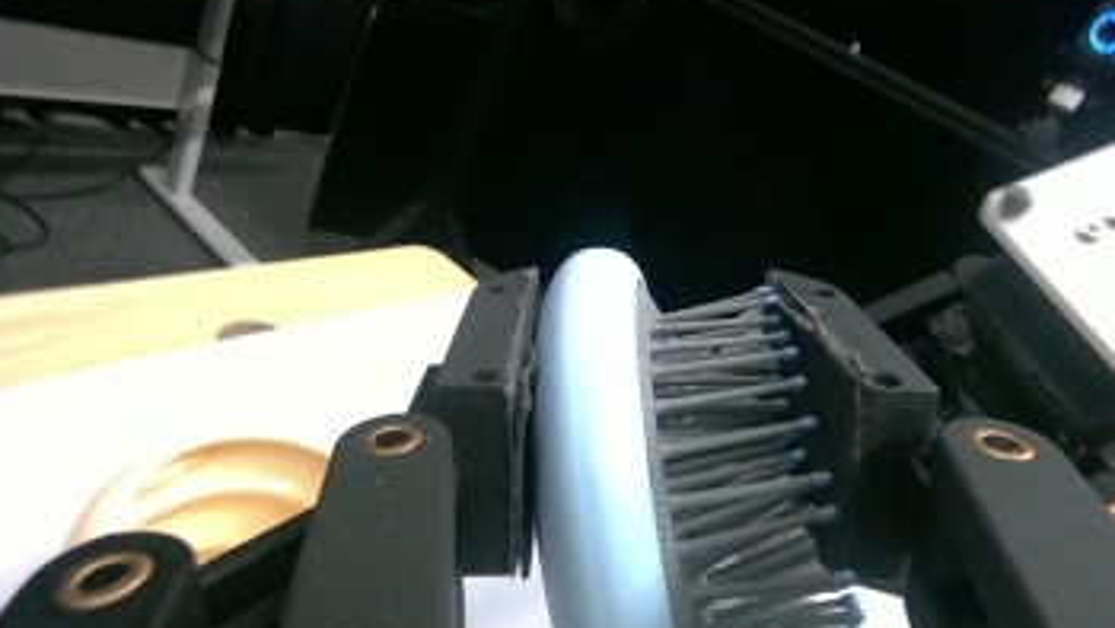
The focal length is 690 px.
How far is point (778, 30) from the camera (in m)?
1.213
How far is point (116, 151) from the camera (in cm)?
177.6
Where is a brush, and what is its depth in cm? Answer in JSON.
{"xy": [750, 597], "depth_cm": 7.7}
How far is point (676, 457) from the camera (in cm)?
8.5
